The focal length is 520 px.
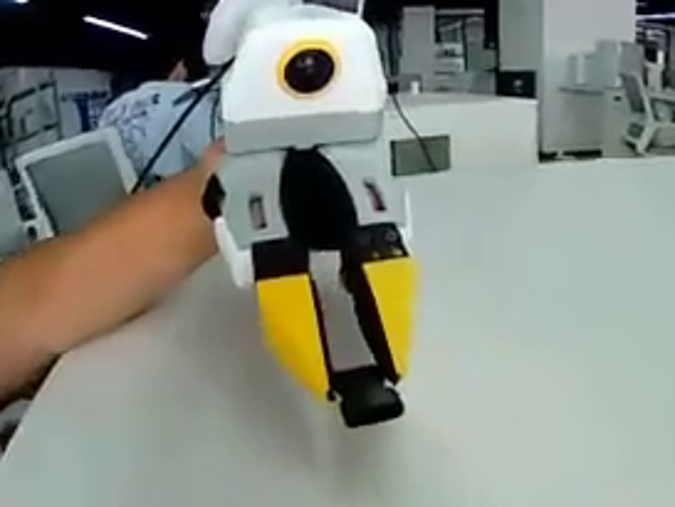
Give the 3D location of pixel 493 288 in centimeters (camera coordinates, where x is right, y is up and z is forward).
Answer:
(9.6, -2.1, 31.1)

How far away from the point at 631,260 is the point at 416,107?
180.3 cm

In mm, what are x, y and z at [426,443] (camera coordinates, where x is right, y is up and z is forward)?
(32, -72, 187)

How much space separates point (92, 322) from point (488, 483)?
11.67 inches

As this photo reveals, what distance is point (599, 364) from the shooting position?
210 mm

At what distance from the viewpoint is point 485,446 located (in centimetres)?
17.7

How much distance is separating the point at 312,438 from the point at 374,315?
5.8 centimetres

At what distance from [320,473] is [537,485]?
8.0cm

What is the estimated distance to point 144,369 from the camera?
0.975 ft

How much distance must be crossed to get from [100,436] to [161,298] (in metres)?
0.180

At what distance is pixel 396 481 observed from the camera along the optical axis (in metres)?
0.170

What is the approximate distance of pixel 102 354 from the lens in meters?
0.332

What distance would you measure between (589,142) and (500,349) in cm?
477.3

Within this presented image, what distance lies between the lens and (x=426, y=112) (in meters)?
2.009

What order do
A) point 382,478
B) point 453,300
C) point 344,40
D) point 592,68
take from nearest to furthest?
point 382,478 → point 344,40 → point 453,300 → point 592,68

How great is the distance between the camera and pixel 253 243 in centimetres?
21.4

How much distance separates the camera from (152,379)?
0.931 ft

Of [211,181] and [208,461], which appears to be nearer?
[208,461]

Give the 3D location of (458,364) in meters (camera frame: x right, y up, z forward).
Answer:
(0.056, -0.052, 0.235)

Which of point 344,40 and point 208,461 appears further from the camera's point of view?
point 344,40

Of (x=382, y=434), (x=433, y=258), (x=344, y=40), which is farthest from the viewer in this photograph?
(x=433, y=258)

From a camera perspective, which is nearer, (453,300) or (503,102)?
(453,300)

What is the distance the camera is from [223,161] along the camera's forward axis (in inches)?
9.86
